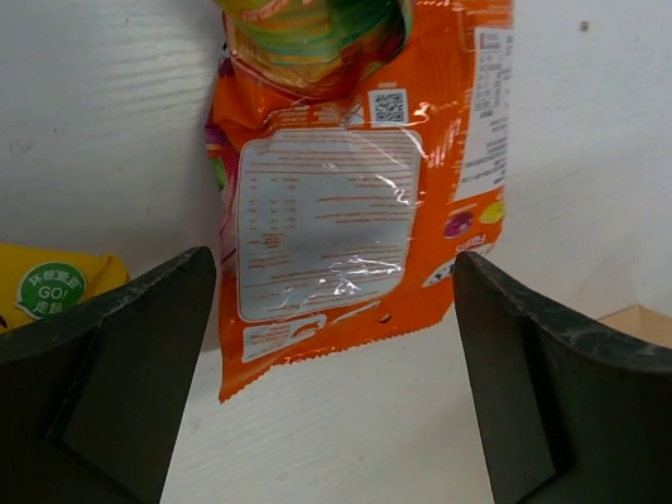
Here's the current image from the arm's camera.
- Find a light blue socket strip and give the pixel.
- not in frame
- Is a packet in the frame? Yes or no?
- yes
